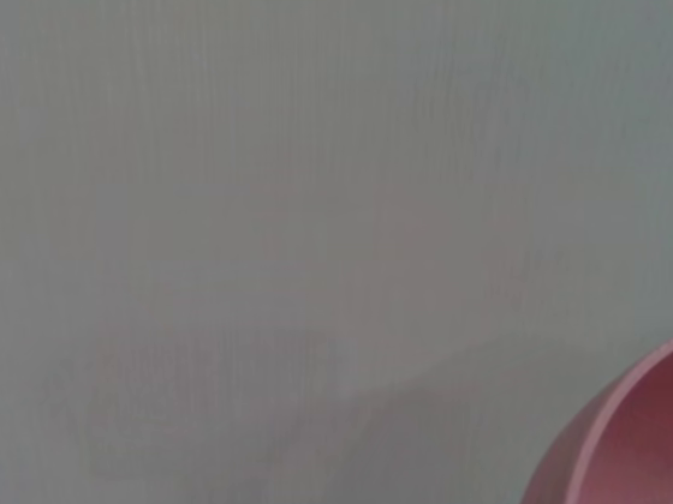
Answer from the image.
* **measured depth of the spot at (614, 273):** 0.29 m
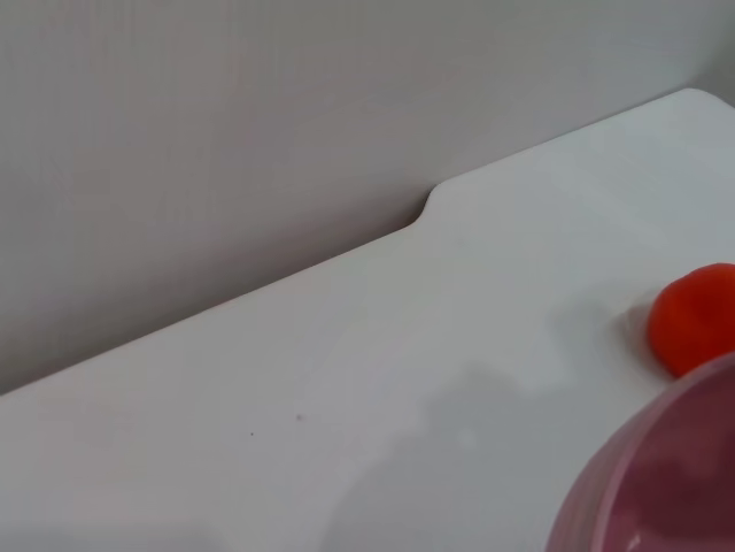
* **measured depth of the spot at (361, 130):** 0.39 m
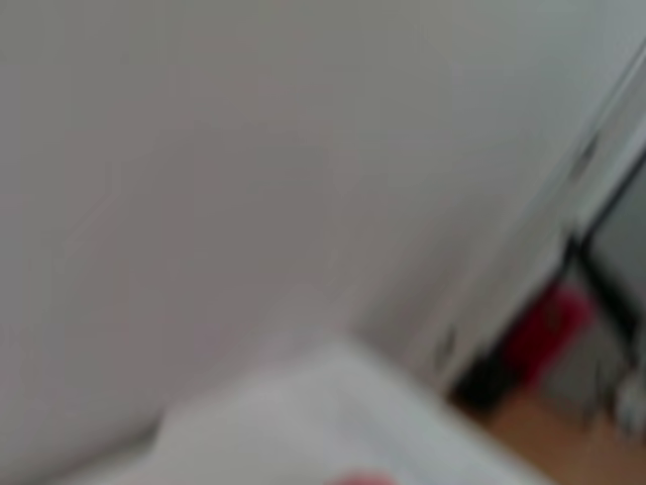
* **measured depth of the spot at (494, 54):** 0.64 m
